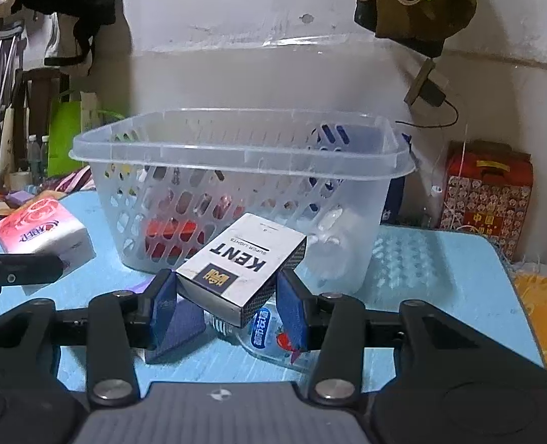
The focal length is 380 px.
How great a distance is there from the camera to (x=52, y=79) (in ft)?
4.073

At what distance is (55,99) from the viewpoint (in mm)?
1247

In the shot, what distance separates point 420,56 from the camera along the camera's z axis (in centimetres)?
88.8

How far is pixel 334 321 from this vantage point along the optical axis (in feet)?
0.289

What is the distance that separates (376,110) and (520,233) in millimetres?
561

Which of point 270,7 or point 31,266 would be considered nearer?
point 31,266

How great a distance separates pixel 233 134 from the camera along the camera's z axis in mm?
428

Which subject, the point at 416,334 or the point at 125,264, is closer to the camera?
the point at 416,334

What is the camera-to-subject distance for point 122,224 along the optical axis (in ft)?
1.049

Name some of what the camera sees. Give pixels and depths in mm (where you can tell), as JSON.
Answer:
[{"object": "clear slotted plastic basket", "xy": [241, 149]}, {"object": "white KENT carton", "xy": [241, 263], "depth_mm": 142}]

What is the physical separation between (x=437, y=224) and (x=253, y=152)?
91.0 centimetres

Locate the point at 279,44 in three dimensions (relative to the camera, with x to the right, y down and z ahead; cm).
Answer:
(2.6, -50.3, 99.3)

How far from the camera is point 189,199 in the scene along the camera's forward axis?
11.24 inches

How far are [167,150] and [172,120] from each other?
0.632 feet

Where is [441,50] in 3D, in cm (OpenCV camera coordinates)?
(42.3, -40.3, 79.0)

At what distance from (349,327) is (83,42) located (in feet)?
4.365

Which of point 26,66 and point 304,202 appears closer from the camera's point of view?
point 304,202

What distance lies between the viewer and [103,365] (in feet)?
0.204
